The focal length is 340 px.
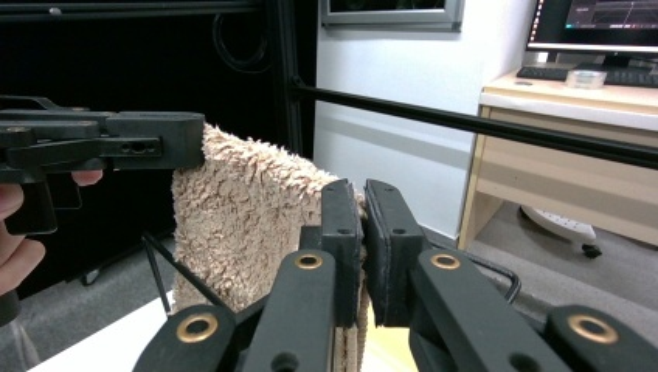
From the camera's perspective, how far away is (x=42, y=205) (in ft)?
0.48

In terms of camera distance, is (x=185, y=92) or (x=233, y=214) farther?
(x=185, y=92)

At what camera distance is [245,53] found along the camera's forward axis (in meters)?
1.38

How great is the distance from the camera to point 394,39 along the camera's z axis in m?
1.30

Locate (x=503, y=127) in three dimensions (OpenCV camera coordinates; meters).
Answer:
(0.459, -0.152, 0.880)

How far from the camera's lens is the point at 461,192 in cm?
137.4

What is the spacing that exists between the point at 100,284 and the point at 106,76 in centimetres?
87.4

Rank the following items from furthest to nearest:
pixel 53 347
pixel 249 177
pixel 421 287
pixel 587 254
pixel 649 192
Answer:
pixel 587 254, pixel 53 347, pixel 649 192, pixel 249 177, pixel 421 287

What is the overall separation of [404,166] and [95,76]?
119.5cm

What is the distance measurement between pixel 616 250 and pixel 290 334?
1.94 m

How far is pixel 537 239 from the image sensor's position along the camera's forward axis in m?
1.58

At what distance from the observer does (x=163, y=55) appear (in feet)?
3.86

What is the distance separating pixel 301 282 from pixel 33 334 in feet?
5.36

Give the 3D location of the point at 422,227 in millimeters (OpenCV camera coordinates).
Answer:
(436, 191, 1559)

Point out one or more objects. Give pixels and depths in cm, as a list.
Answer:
- towel (241, 225): 16.9 cm

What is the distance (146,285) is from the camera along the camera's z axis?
140.2 centimetres

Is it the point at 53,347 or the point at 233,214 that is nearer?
the point at 233,214

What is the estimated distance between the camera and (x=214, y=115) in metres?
1.40
